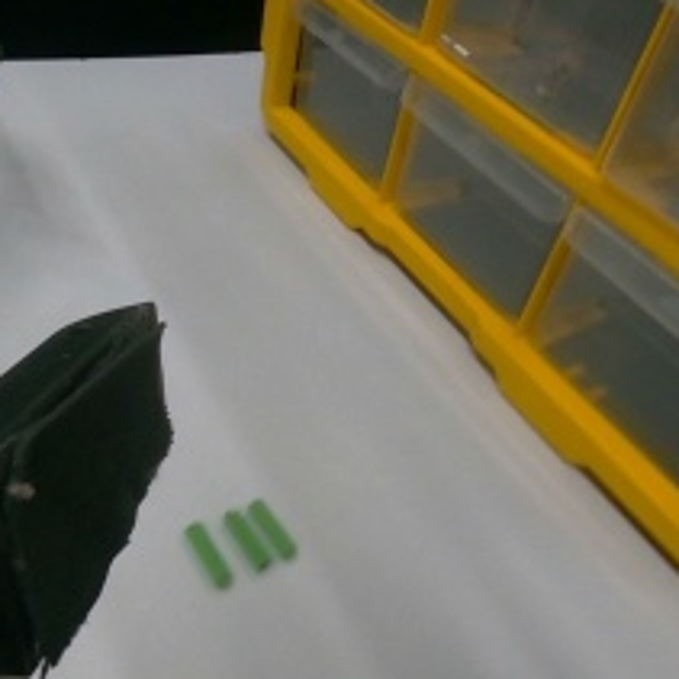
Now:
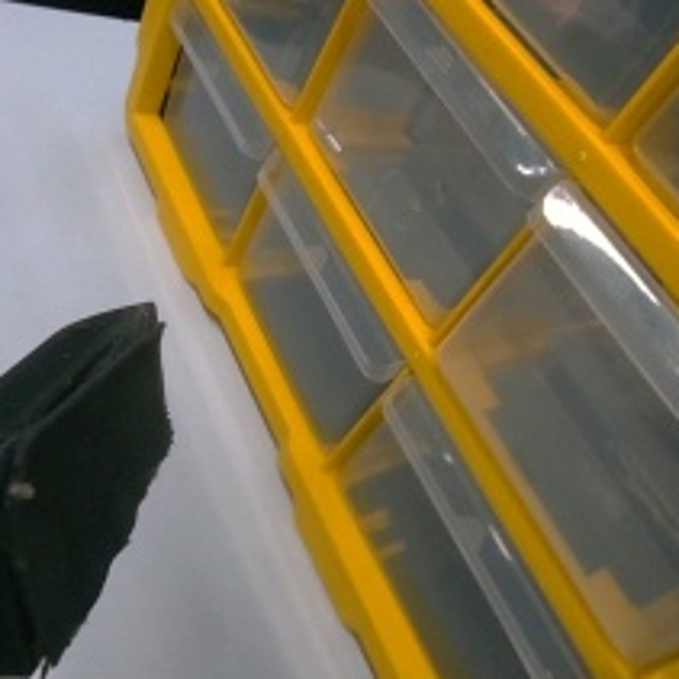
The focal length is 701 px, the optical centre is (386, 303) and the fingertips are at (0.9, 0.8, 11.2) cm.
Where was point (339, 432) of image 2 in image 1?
[523, 295]
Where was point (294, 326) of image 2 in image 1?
[459, 226]
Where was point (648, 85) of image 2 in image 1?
out of view
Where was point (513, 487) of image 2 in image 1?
out of view
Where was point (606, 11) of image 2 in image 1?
out of view
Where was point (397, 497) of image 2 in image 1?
[587, 351]
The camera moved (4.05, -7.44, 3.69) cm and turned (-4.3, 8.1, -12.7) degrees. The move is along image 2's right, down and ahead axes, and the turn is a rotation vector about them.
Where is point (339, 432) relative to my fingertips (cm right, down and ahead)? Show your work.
Match in image 1: (523, 295)
Lens distortion: small
Without the rotation = (523, 295) rotated by (4.3, -8.1, 12.7) degrees = (427, 262)
Shift in y = 262 - 432 = -170 px
Pixels from centre = 262 - 303 = -41 px
Depth = (focal length × move down - pixels from centre × move ahead) / shift = (701 × (-7.44) - (-41) × 3.69) / (-170) = (-5215.44 - (-151.29)) / (-170) = -5064.15 / (-170) = 29.8 cm
Right of the camera = (x - centre x) × depth / focal length = (339 - 386) × 29.8 / 701 = -2.0 cm
Down from the camera = (y - centre y) × depth / focal length = (432 - 303) × 29.8 / 701 = 5.5 cm
From the fingertips = (right, down, depth) - fingertips = (-2.0, 5.5, 29.8) - (0.9, 0.8, 11.2) = (-2.9, 4.7, 18.6) cm
Between the fingers? no
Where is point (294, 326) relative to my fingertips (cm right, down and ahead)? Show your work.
Match in image 1: (459, 226)
Lens distortion: small
Without the rotation = (459, 226) rotated by (4.3, -8.1, 12.7) degrees = (382, 180)
Shift in y = 180 - 326 = -146 px
Pixels from centre = 180 - 303 = -123 px
Depth = (focal length × move down - pixels from centre × move ahead) / shift = (701 × (-7.44) - (-123) × 3.69) / (-146) = (-5215.44 - (-453.87)) / (-146) = -4761.57 / (-146) = 32.6 cm
Right of the camera = (x - centre x) × depth / focal length = (294 - 386) × 32.6 / 701 = -4.3 cm
Down from the camera = (y - centre y) × depth / focal length = (326 - 303) × 32.6 / 701 = 1.1 cm
From the fingertips = (right, down, depth) - fingertips = (-4.3, 1.1, 32.6) - (0.9, 0.8, 11.2) = (-5.2, 0.3, 21.4) cm
Between the fingers? no
